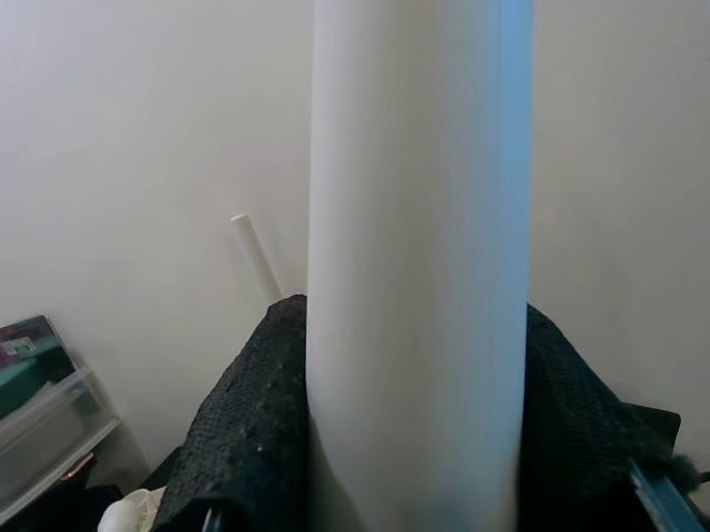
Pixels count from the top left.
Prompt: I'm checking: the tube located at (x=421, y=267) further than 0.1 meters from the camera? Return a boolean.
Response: False

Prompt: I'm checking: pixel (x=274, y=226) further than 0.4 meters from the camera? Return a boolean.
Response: True

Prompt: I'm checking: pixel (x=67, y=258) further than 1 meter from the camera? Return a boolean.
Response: False

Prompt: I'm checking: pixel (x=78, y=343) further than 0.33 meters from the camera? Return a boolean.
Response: True

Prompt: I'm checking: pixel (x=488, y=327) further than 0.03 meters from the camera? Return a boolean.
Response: True

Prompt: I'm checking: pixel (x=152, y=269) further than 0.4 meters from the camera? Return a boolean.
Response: True

